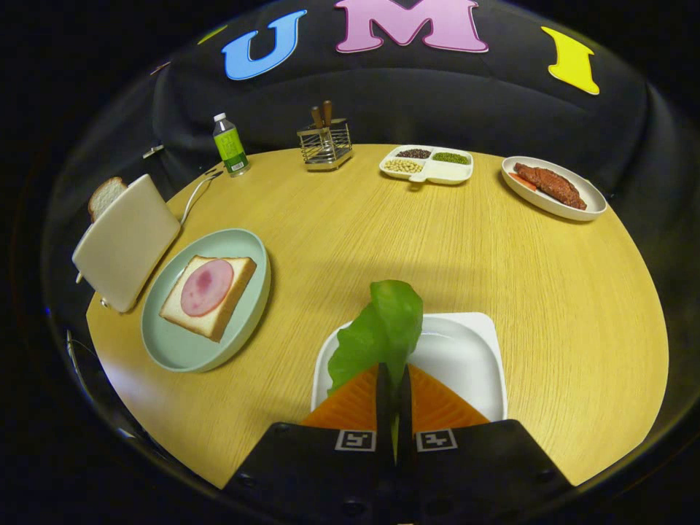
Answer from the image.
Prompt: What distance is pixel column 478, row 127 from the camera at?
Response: 42.8 cm

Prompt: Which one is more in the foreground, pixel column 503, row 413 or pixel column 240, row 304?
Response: Pixel column 503, row 413

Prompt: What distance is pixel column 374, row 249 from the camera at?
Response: 26.3 cm

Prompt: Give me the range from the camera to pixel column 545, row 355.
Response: 13.2 cm

